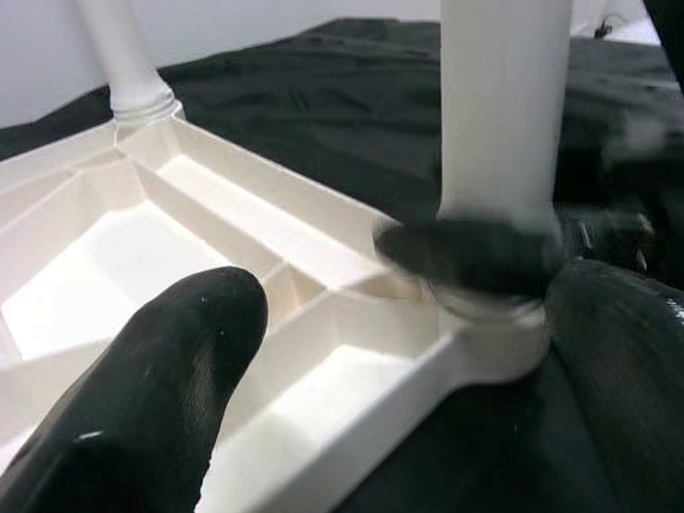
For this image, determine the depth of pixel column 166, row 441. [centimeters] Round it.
Its depth is about 6 cm.

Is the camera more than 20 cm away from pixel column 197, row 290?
No.

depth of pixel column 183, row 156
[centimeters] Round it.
Somewhere near 39 cm.

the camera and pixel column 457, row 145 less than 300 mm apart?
Yes.

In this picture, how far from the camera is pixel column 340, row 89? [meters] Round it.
The depth is 0.48 m.

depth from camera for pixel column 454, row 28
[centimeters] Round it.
Approximately 14 cm.

